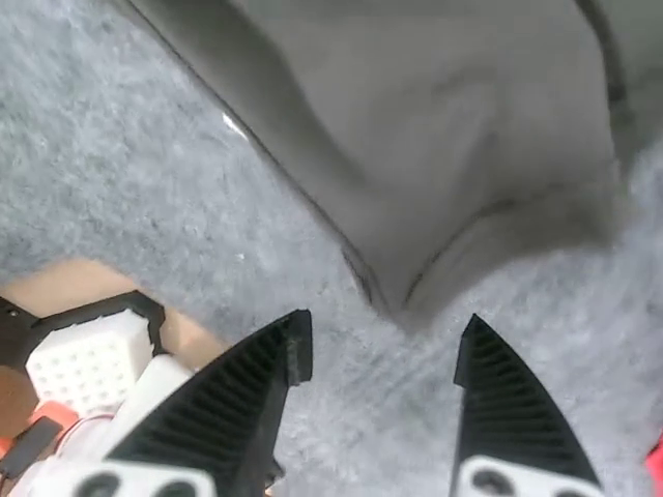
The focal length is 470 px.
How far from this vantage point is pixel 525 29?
0.385 ft

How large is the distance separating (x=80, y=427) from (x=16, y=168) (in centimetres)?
10.9

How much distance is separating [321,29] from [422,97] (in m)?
0.033

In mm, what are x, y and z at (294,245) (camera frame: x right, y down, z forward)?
(-16, -1, 163)

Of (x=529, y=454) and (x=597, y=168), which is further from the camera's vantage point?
(x=597, y=168)

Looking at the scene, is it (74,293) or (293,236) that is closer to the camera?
(293,236)

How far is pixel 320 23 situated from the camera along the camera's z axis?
12.4 cm

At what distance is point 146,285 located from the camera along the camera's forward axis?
7.28 inches

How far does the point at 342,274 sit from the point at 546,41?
93 millimetres

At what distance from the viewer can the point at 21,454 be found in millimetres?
212

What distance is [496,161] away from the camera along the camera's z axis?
13.6 cm

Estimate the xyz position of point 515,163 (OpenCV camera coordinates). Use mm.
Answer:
(50, -25, 136)

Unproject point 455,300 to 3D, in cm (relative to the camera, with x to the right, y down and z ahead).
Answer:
(4.0, 1.8, 16.4)

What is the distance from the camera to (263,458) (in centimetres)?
9.7

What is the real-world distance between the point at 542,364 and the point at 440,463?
0.063 m

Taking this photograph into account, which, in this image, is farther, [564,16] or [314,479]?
[314,479]

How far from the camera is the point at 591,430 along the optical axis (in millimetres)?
185

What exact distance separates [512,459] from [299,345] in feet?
0.194

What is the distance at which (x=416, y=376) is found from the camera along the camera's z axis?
0.183m

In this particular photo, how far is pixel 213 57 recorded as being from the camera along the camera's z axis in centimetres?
13.3

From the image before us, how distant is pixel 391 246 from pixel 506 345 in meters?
0.054

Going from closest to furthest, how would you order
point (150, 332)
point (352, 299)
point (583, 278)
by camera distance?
point (583, 278), point (352, 299), point (150, 332)

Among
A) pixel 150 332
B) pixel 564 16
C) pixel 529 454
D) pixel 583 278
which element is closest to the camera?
pixel 529 454
